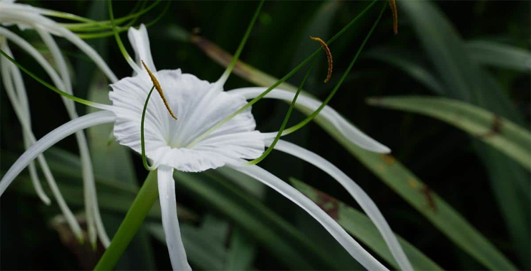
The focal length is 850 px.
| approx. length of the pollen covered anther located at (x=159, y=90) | 1.8 cm. |
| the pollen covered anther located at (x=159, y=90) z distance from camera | 23.1 cm. |
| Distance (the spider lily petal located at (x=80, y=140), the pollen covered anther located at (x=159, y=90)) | 8.5 cm. |
